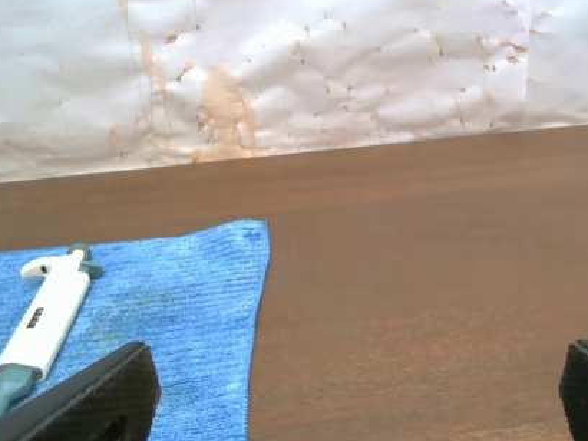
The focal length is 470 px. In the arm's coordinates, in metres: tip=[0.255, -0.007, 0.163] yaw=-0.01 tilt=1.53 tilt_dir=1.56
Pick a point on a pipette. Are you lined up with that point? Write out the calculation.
Pipette: pixel (42, 333)
Spot straight below the gripper: below the picture
Gap right in the picture ≈ -0.237 m
Gap up in the picture ≈ 0.157 m
Picture right, in the arm's axes = (cos(yaw), sin(yaw)) = (cos(-0.01), sin(-0.01)) = (1.000, -0.010)
Picture up, in the arm's axes = (-sin(yaw), cos(yaw)) = (0.010, 1.000)
Move = gap right * picture right + gap up * picture up = -0.237 * (1.000, -0.010) + 0.157 * (0.010, 1.000) = (-0.235, 0.159) m
Goal = tip + move = (0.255, -0.007) + (-0.235, 0.159) = (0.020, 0.152) m
Length of the move = sqrt((-0.235)^2 + 0.159^2) = 0.284 m
Lined up (within 0.02 m)? 0.284 >= 0.02, so no
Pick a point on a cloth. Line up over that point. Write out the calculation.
Cloth: pixel (184, 313)
Spot straight below the gripper: below the picture
Gap right in the picture ≈ -0.150 m
Gap up in the picture ≈ 0.194 m
Picture right, in the arm's axes = (cos(yaw), sin(yaw)) = (cos(-0.01), sin(-0.01)) = (1.000, -0.010)
Picture up, in the arm's axes = (-sin(yaw), cos(yaw)) = (0.010, 1.000)
Move = gap right * picture right + gap up * picture up = -0.150 * (1.000, -0.010) + 0.194 * (0.010, 1.000) = (-0.148, 0.196) m
Goal = tip + move = (0.255, -0.007) + (-0.148, 0.196) = (0.107, 0.189) m
Length of the move = sqrt((-0.148)^2 + 0.196^2) = 0.246 m
Already lined up (within 0.02 m)? 0.246 >= 0.02, so no
